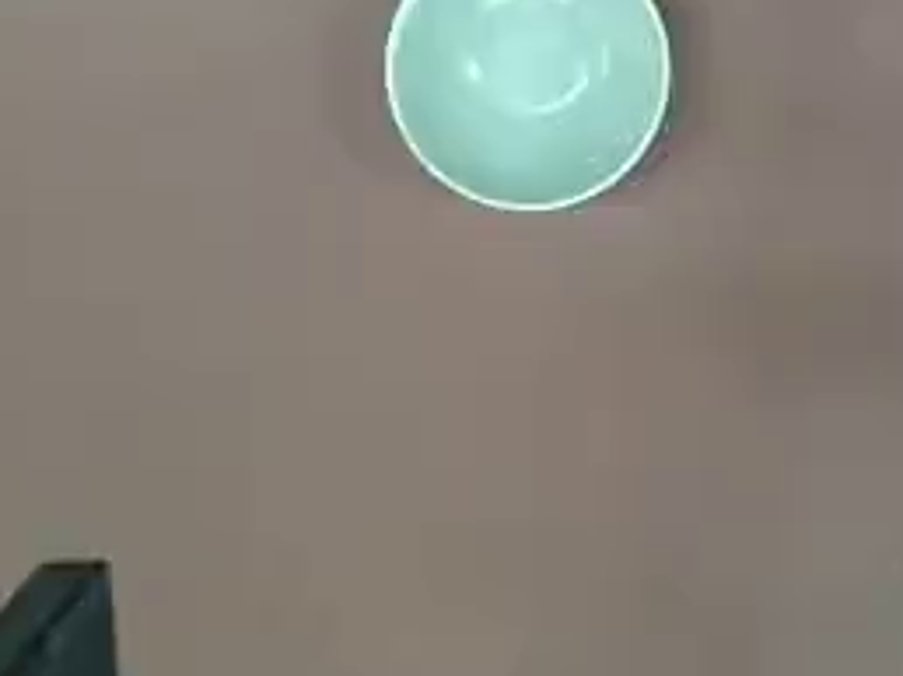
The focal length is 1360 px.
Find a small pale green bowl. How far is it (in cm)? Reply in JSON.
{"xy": [530, 57], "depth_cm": 62.1}
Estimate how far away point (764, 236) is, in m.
0.642
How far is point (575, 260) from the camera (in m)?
0.645
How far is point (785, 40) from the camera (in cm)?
63.0
